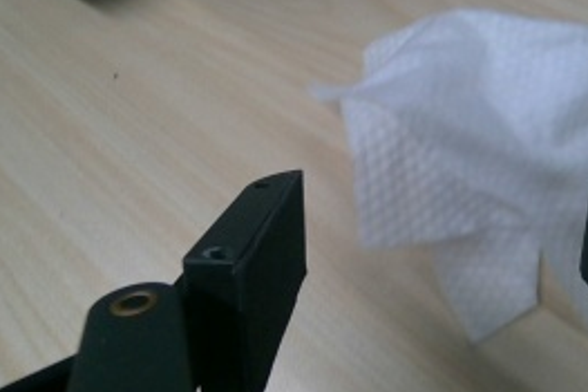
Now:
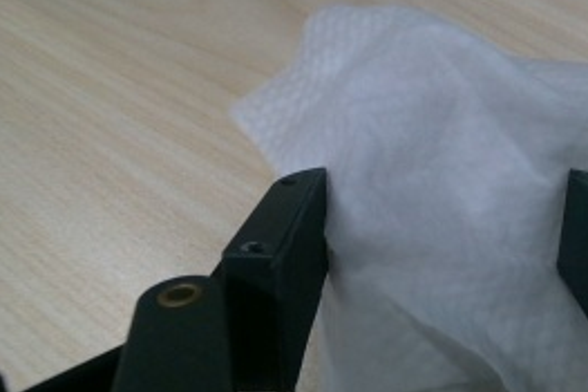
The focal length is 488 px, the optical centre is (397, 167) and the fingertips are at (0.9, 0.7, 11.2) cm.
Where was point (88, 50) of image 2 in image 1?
[252, 38]
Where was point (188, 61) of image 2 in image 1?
[321, 44]
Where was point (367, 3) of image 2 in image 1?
[444, 8]
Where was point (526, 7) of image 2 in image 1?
[557, 6]
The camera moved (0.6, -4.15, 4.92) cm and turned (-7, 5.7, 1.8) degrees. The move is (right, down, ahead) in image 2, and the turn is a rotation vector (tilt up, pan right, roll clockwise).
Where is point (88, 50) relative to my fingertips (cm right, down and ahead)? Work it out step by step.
Match in image 1: (252, 38)
Lens distortion: small
Corrected for the turn = (252, 38) rotated by (7, -5.7, -1.8) degrees = (185, -29)
Disparity in x = 185 - 88 = 97 px
Pixels from centre = 185 - 397 = -212 px
Depth = (focal length * move right - pixels from centre * move ahead) / disparity = (488 * 0.6 - (-212) * 4.92) / 97 = (292.8 - (-1043.04)) / 97 = 1335.84 / 97 = 13.8 cm
Right of the camera = (x - centre x) * depth / focal length = (88 - 397) * 13.8 / 488 = -8.7 cm
Down from the camera = (y - centre y) * depth / focal length = (50 - 167) * 13.8 / 488 = -3.3 cm
Offset = (right, down, depth) - fingertips = (-8.7, -3.3, 13.8) - (0.9, 0.7, 11.2) = (-9.6, -4.0, 2.6) cm
If I closed now, would that point be between the fingertips? no
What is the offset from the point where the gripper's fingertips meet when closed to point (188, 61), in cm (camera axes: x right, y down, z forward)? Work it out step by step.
Match in image 1: (321, 44)
Lens distortion: small
Corrected for the turn = (321, 44) rotated by (7, -5.7, -1.8) degrees = (261, -22)
Disparity in y = -22 - 61 = -83 px
Pixels from centre = -22 - 167 = -189 px
Depth = (focal length * move down - pixels from centre * move ahead) / disparity = (488 * (-4.15) - (-189) * 4.92) / (-83) = (-2025.2 - (-929.88)) / (-83) = -1095.32 / (-83) = 13.2 cm
Right of the camera = (x - centre x) * depth / focal length = (188 - 397) * 13.2 / 488 = -5.7 cm
Down from the camera = (y - centre y) * depth / focal length = (61 - 167) * 13.2 / 488 = -2.9 cm
Offset = (right, down, depth) - fingertips = (-5.7, -2.9, 13.2) - (0.9, 0.7, 11.2) = (-6.6, -3.6, 2.0) cm
If I closed now, would that point be between the fingertips? no
